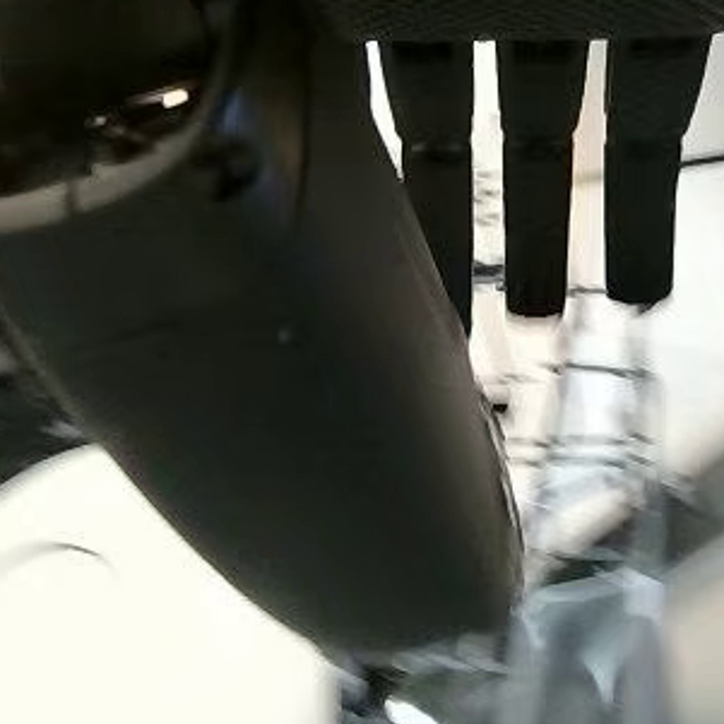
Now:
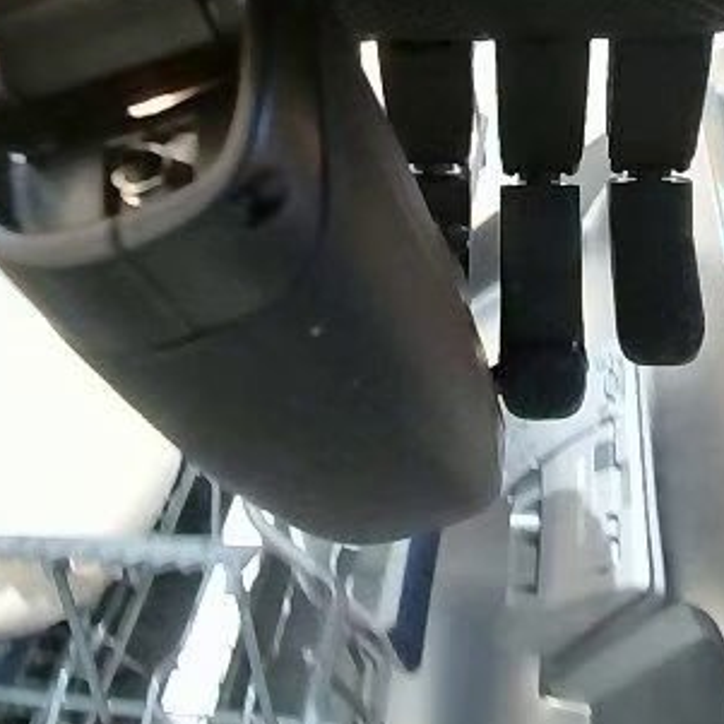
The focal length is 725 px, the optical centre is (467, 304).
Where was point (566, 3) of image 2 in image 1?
on the gripper
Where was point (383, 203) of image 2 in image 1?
on the gripper
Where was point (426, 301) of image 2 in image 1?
on the gripper
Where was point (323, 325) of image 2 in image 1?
on the gripper
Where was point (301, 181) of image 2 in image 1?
on the gripper
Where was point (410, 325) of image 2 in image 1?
on the gripper
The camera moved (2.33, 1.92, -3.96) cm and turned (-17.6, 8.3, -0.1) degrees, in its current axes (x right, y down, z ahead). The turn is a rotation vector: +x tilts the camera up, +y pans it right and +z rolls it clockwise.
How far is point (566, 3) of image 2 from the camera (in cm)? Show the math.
Match in image 1: it moves with the camera, so can't triangulate
Depth ≈ 7.2 cm
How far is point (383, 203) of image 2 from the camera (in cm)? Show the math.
Match in image 1: it moves with the camera, so can't triangulate
Depth ≈ 6.4 cm
